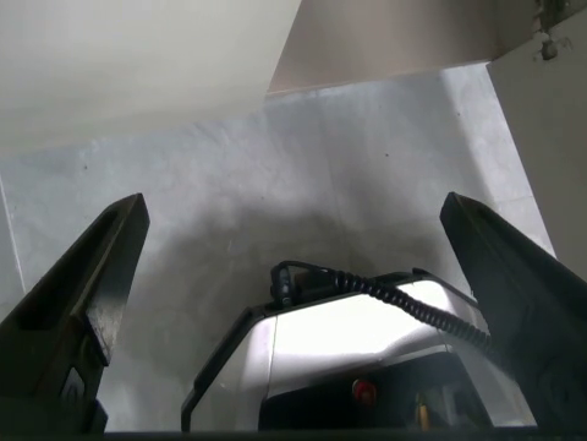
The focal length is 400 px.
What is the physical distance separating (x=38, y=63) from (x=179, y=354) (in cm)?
57.5

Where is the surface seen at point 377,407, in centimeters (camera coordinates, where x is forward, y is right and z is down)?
(52.9, 11.2, 24.9)

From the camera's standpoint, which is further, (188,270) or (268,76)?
(188,270)

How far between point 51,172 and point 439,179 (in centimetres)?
71.9

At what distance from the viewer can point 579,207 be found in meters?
0.61

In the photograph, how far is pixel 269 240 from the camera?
0.73 m

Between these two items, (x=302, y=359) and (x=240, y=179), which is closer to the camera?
(x=302, y=359)

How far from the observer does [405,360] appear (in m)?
0.55

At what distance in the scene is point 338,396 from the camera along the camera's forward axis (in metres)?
0.53

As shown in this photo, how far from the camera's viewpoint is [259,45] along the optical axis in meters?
0.34

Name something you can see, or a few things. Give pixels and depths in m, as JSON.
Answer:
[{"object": "floor", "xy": [243, 184], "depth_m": 0.723}]

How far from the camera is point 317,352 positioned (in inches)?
20.55

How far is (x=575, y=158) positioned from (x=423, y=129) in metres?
0.27

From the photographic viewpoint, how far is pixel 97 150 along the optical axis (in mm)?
673

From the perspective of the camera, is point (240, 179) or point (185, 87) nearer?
point (185, 87)

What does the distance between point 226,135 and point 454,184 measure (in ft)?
1.49

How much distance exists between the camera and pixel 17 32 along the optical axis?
22.9 cm

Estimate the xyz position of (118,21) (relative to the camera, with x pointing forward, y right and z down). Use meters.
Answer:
(0.246, -0.112, -0.128)
